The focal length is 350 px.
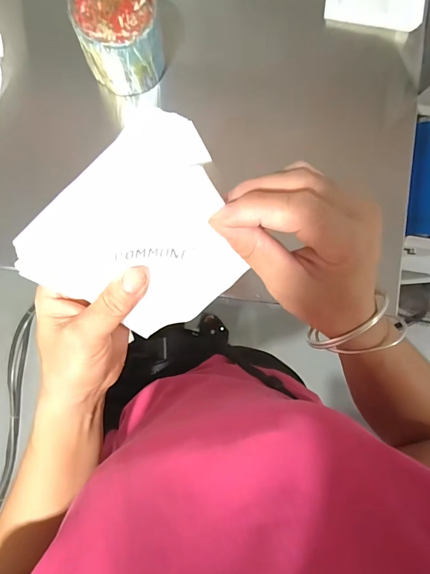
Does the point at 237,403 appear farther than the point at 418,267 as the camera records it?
No

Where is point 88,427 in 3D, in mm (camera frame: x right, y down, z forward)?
(-99, 110, 275)

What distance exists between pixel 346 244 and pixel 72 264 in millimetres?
155

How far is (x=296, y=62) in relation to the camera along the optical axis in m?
0.515

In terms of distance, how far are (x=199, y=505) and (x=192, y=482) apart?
13 mm

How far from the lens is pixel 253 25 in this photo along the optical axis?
0.503m

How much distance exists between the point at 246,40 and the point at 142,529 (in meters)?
0.594

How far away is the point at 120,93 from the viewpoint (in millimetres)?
442

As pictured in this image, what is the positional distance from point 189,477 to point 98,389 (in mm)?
95

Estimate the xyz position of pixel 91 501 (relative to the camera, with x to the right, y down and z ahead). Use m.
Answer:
(-0.072, 0.126, 0.206)

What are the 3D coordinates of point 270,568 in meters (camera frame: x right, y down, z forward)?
(0.026, 0.131, 0.163)

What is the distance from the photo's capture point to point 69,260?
0.683ft

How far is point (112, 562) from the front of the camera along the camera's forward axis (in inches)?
6.88

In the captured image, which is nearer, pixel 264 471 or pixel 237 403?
pixel 264 471

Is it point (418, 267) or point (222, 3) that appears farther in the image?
point (418, 267)

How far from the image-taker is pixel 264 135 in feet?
1.888

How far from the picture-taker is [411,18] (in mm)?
456

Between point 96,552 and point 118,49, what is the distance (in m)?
0.421

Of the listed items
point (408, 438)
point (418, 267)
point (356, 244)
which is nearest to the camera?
point (356, 244)

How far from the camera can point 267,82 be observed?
54.0 centimetres

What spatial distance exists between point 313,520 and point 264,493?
28 millimetres

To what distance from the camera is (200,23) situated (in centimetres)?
50.8

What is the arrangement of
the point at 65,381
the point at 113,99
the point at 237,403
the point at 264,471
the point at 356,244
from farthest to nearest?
the point at 113,99 > the point at 237,403 > the point at 65,381 > the point at 264,471 > the point at 356,244
